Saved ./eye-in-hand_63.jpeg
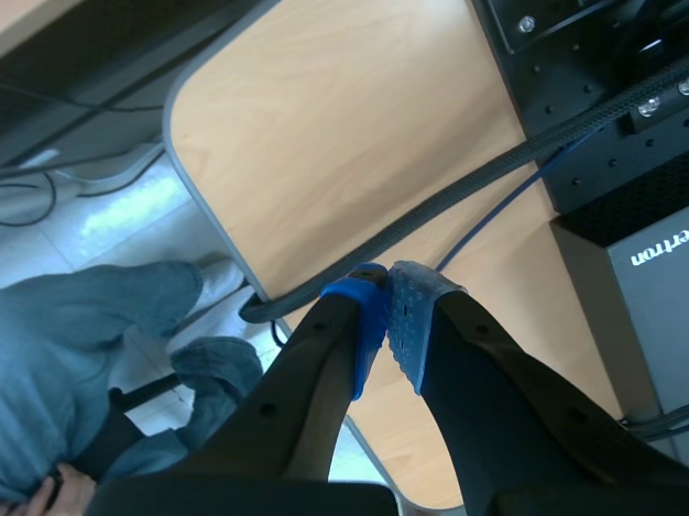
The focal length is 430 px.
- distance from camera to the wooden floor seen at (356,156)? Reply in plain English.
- In this image, the depth of the wooden floor seen at (356,156) is roughly 33.2cm.
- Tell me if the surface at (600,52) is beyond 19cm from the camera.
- Yes
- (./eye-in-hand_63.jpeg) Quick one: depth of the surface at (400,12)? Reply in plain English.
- Looking through the camera, the surface at (400,12) is about 30.3cm away.
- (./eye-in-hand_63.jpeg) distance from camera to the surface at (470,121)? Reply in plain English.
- The distance between the camera and the surface at (470,121) comes out to 32.6cm.
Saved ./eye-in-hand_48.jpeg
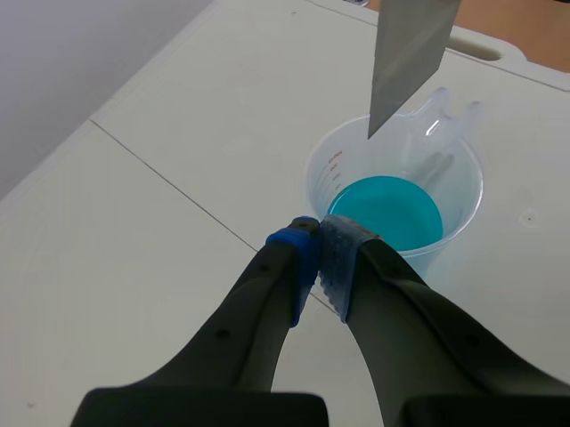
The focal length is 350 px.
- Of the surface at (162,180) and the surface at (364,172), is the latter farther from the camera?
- No
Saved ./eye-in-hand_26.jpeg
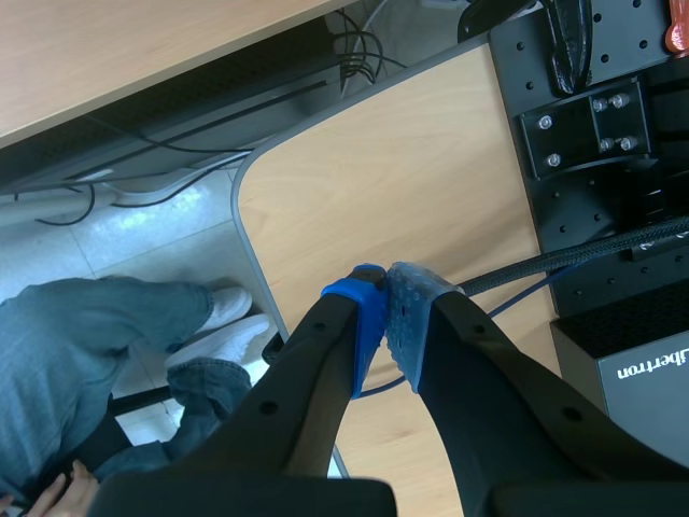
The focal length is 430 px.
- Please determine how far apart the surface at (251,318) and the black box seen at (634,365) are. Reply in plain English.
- The segment joining the surface at (251,318) and the black box seen at (634,365) has a length of 96.1cm.
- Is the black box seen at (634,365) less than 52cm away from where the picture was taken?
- Yes
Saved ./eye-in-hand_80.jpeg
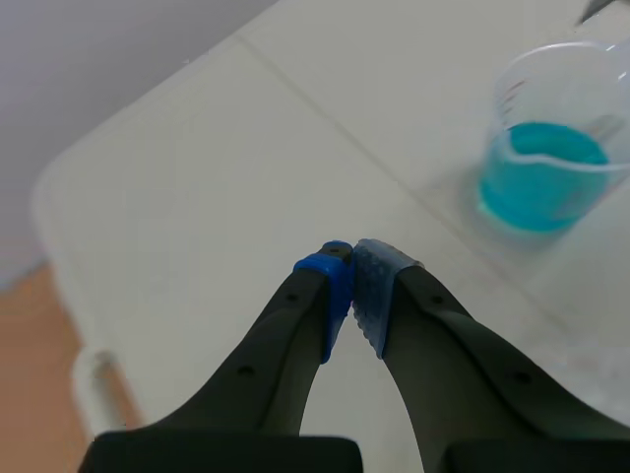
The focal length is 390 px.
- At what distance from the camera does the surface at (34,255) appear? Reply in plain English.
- The distance from the camera to the surface at (34,255) is 60.9cm.
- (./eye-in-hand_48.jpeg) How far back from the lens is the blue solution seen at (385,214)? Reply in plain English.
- The distance between the camera and the blue solution seen at (385,214) comes out to 25.7cm.
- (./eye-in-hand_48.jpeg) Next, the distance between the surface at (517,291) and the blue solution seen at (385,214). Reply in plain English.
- The surface at (517,291) and the blue solution seen at (385,214) are 10.0cm apart.
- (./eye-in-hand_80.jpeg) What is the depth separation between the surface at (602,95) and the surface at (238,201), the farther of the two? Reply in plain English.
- From the viewpoint, the surface at (238,201) is farther than the surface at (602,95) by approximately 9.4cm.
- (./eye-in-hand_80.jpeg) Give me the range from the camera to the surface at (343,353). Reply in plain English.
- The distance from the camera to the surface at (343,353) is 26.8cm.
